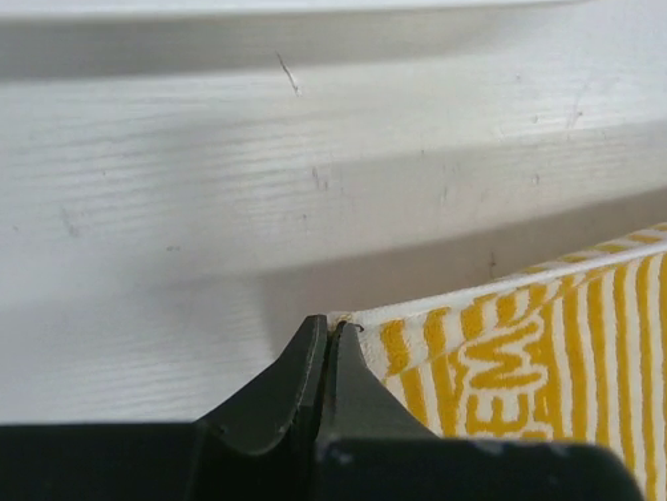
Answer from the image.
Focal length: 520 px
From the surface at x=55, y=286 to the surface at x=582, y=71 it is 260 mm.
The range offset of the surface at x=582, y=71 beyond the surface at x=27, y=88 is 58 mm.
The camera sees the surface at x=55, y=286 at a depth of 211 mm.
